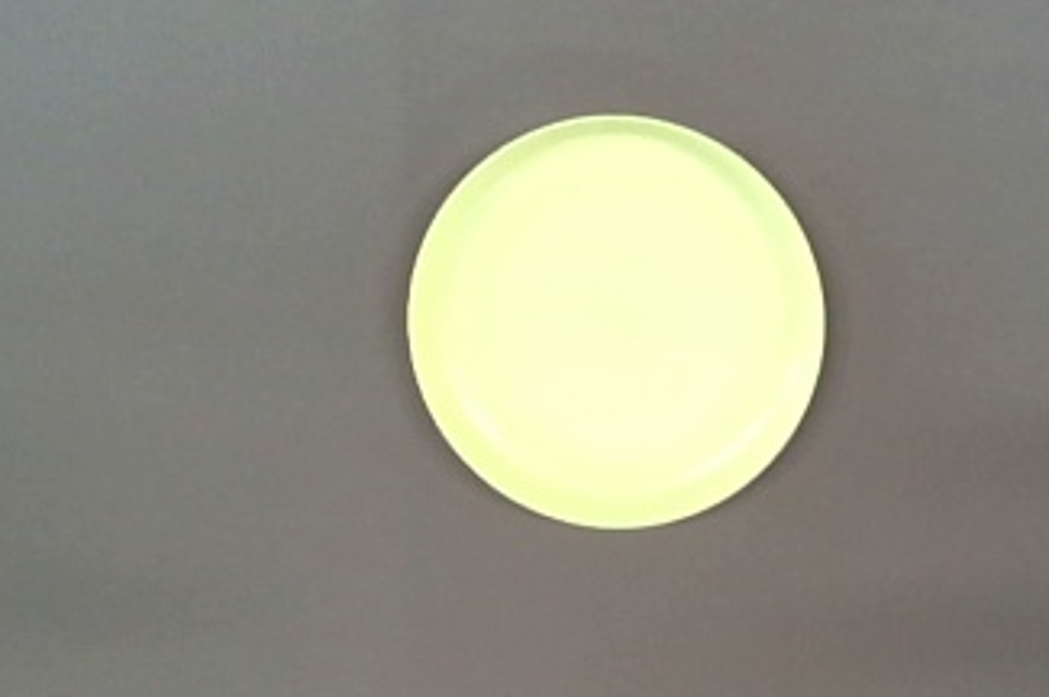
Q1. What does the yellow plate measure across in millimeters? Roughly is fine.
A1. About 184 mm, judging by the image.

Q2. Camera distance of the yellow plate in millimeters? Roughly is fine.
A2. Looks like 561 mm.

